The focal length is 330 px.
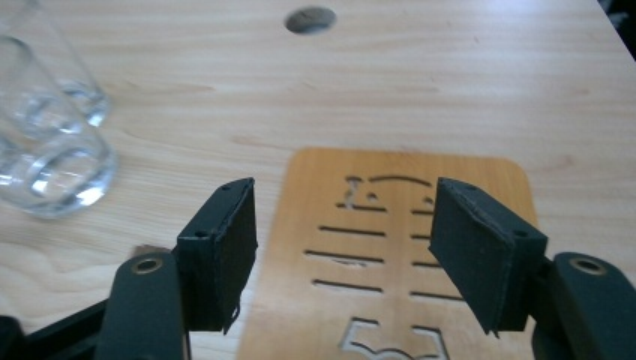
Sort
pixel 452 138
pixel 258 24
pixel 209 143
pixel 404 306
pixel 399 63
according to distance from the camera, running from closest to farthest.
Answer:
pixel 404 306 → pixel 452 138 → pixel 209 143 → pixel 399 63 → pixel 258 24

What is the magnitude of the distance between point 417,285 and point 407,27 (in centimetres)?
22.8

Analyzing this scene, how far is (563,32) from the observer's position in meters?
0.259

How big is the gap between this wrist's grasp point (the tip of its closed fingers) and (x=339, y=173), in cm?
8.8

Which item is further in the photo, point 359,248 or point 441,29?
point 441,29

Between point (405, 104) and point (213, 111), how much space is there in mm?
144

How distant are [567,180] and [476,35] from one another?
14.9cm

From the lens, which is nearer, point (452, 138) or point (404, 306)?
point (404, 306)

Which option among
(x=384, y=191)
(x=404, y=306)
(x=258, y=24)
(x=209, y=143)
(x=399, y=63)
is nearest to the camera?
(x=404, y=306)

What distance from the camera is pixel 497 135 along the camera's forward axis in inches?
8.12

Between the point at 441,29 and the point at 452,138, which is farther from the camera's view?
the point at 441,29

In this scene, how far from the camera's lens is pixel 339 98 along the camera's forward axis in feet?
0.798

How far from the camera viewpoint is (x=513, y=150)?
19.8 centimetres

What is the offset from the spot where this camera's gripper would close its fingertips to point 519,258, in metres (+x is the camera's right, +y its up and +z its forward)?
(0.033, -0.010, -0.045)

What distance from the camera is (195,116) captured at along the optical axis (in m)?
0.249

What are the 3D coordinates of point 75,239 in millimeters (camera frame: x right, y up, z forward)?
(-147, -36, 197)

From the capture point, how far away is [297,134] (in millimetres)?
226

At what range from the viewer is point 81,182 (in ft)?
0.677

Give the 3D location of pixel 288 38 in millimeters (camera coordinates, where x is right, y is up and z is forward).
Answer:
(-26, 130, 297)

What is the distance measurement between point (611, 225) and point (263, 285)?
18.1cm

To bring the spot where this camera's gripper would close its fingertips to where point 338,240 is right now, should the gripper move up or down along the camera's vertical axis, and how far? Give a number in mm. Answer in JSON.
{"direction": "down", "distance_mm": 26}

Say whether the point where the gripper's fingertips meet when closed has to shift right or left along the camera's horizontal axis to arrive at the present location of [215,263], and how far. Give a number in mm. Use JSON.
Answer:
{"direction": "left", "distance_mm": 30}

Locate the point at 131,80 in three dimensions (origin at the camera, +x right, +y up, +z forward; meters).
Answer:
(-0.165, 0.088, 0.287)

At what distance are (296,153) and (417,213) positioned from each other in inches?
3.35

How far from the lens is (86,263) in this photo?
187mm

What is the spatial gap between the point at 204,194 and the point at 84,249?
0.249ft

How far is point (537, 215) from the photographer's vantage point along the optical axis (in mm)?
173
